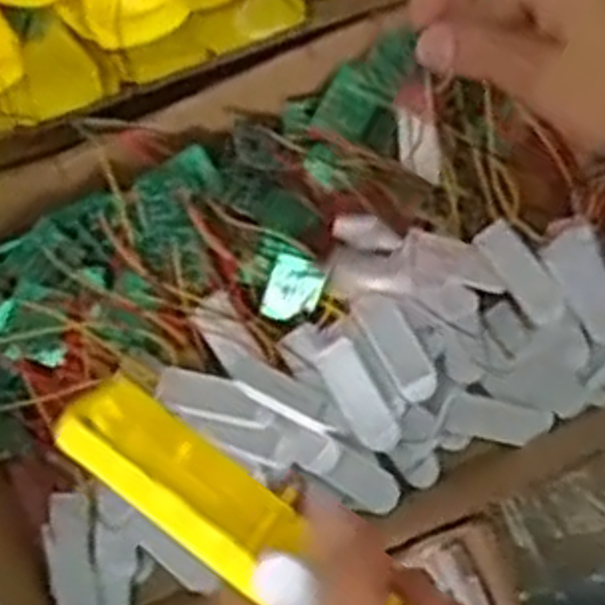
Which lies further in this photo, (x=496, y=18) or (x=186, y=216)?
(x=186, y=216)

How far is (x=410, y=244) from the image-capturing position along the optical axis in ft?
1.910

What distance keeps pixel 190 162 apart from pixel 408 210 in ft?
0.371

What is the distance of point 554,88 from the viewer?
436mm

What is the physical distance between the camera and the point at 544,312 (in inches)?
22.53

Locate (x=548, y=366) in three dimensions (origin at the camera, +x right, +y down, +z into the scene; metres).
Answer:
(0.124, 0.032, 0.578)

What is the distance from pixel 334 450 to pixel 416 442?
0.151 ft

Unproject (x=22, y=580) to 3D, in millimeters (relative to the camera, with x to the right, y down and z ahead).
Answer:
(-132, 132, 560)

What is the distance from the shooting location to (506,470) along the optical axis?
1.918 ft

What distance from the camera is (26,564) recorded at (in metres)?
0.575

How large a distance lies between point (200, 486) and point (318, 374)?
0.587 feet

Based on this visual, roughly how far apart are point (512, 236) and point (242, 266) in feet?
0.443

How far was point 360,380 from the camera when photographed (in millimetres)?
563

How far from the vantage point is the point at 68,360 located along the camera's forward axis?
589 millimetres

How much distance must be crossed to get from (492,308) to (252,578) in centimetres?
26.2

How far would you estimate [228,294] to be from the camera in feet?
1.886

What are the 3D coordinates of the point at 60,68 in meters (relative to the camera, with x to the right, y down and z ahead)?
(-0.120, -0.117, 0.602)

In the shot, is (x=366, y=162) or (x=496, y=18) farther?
(x=366, y=162)

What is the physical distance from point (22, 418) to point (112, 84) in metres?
0.176

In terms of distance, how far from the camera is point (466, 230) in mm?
594

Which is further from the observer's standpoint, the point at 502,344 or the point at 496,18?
the point at 502,344
